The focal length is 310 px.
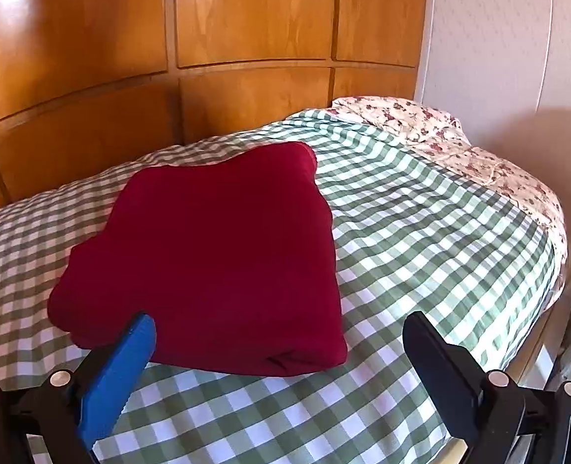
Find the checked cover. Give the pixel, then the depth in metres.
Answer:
(404, 247), 0.330 metres

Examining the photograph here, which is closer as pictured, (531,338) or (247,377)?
(247,377)

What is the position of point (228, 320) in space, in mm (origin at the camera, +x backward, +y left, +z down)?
(-181, 35, 55)

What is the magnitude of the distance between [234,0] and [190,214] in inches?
18.85

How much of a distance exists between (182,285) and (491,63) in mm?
917

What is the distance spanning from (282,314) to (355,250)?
6.14 inches

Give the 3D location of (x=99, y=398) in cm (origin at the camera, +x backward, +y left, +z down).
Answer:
(-6.1, 4.9, 4.4)

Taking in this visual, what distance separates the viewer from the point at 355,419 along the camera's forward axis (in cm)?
17.9

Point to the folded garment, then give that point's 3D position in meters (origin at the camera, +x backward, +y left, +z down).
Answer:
(211, 257), at (-0.213, 0.052, 0.018)

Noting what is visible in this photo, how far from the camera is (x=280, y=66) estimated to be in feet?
1.967

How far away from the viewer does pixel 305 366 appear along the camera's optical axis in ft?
0.620

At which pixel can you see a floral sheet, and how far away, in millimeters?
(454, 143), 654 millimeters

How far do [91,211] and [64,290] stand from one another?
21.3 centimetres

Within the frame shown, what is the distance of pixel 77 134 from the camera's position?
447mm

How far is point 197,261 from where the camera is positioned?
20.9 centimetres

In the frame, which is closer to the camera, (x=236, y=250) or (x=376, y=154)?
(x=236, y=250)

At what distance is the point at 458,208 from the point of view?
0.396 m

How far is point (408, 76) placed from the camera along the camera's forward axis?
82.4 centimetres

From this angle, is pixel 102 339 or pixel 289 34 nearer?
pixel 102 339

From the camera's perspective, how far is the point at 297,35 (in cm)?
57.5
